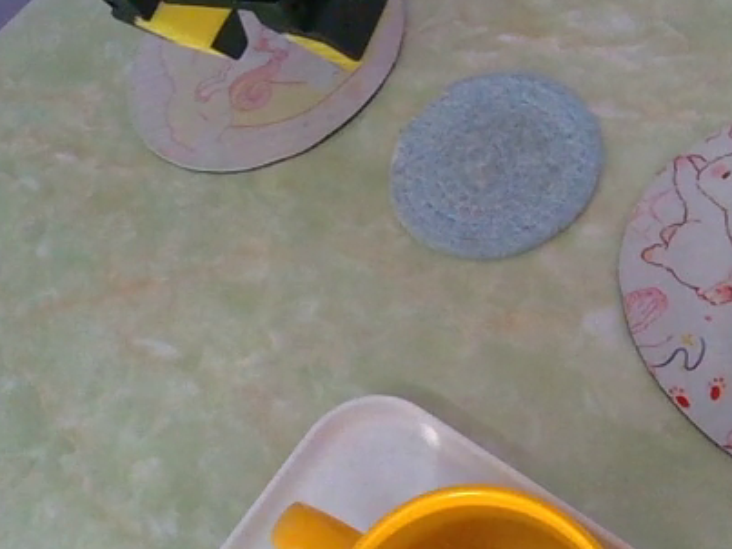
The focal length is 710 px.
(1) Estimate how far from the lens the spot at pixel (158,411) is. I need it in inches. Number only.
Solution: 13.6
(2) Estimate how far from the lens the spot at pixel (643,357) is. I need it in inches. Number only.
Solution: 11.1
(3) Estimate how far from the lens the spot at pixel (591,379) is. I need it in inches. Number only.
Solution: 11.3
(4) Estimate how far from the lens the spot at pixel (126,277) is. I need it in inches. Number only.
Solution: 15.4
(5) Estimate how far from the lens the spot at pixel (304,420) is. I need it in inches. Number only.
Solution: 12.6
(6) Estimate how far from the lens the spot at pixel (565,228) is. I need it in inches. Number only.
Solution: 12.7
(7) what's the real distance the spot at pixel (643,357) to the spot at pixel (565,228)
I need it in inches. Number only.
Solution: 2.8
